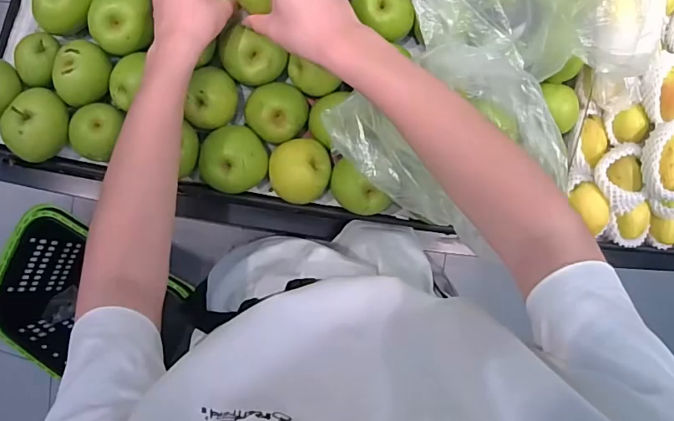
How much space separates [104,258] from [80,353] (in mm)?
95

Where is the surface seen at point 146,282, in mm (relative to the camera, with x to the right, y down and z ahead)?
(-157, 63, 407)

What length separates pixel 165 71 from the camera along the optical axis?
453mm

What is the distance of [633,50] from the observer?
0.42 metres

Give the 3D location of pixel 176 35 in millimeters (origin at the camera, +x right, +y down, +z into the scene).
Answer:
(-156, -169, 463)

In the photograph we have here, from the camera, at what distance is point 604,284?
1.082ft

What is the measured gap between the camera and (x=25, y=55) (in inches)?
20.57

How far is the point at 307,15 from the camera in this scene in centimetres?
43.8

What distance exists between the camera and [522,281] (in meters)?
0.39

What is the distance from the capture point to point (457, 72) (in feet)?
1.62

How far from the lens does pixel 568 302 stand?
1.101ft

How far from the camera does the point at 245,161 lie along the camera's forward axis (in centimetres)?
56.4

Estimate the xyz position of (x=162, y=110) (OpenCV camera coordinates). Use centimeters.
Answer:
(-15.9, -8.9, 44.3)
